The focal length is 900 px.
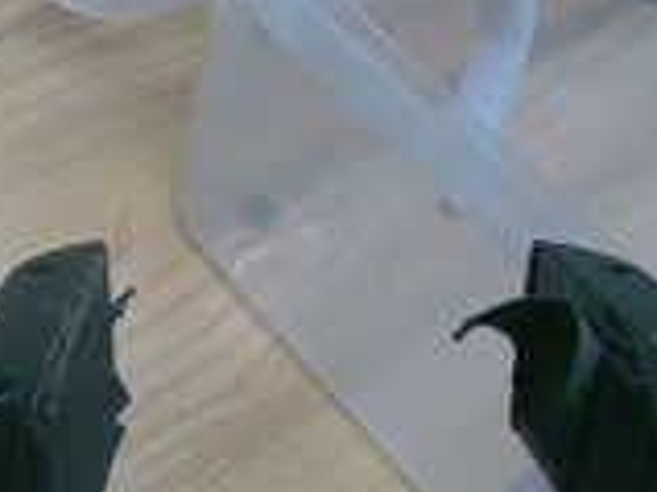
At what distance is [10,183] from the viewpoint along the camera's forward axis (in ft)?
0.874

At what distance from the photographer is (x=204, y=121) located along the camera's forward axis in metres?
0.247

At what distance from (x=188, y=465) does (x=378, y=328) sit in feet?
0.200

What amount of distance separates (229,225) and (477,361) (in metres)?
0.085

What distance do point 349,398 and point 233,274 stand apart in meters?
0.050

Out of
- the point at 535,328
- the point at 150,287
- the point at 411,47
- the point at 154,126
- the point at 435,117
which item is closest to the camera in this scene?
the point at 535,328

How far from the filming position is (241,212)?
25.0cm

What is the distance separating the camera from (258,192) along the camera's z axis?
0.792 ft

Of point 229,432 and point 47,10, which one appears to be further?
point 47,10

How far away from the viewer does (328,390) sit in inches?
10.08

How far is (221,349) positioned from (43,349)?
0.171m

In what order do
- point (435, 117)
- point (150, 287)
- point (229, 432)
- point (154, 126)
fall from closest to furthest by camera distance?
1. point (435, 117)
2. point (229, 432)
3. point (150, 287)
4. point (154, 126)

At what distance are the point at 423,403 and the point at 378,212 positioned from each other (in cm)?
5.2

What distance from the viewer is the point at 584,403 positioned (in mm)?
97

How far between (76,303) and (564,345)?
53mm

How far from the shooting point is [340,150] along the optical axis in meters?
0.212

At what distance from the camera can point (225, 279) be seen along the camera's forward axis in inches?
10.61

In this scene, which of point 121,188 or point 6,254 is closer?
point 6,254

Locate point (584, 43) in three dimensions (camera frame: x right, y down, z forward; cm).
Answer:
(10.8, -8.5, 40.1)

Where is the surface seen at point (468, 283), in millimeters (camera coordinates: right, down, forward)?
(30, 9, 201)

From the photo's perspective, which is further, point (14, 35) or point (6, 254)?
point (14, 35)

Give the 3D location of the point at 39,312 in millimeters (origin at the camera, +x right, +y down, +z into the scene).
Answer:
(-30, 7, 91)

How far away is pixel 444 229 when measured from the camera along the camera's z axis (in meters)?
0.199
